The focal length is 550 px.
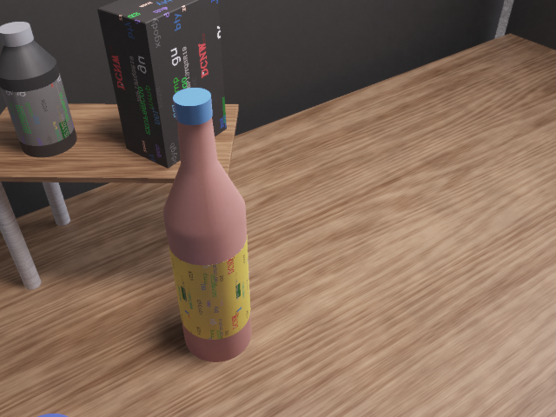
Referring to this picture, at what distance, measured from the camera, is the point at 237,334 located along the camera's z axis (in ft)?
1.908

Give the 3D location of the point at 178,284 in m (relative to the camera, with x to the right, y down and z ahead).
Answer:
(-0.098, 0.075, 0.539)

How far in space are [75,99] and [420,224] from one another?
52.1 cm

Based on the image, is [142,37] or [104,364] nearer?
[142,37]

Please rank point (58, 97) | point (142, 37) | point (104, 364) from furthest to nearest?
1. point (104, 364)
2. point (58, 97)
3. point (142, 37)

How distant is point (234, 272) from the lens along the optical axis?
52.2 centimetres

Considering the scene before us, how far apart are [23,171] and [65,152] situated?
4.8 centimetres

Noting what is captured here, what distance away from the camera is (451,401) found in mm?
566

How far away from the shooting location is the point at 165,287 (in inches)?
26.73

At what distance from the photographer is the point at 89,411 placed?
55.1 centimetres

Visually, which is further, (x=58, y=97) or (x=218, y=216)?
(x=58, y=97)

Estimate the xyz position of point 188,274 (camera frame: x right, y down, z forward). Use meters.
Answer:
(-0.083, 0.061, 0.513)

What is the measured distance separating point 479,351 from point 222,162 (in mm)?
345

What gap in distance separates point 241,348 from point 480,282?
30.5 centimetres

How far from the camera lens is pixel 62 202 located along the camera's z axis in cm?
74.8

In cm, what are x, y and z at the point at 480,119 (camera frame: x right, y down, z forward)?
(35.1, -15.5, 98.2)

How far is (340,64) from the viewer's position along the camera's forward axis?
106.9cm

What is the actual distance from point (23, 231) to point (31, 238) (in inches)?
0.88

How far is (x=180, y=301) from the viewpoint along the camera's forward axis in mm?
559

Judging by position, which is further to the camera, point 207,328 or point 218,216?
point 207,328

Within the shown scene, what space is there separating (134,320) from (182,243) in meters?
0.199

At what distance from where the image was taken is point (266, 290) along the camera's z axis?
677 mm

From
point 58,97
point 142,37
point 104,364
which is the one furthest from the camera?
point 104,364
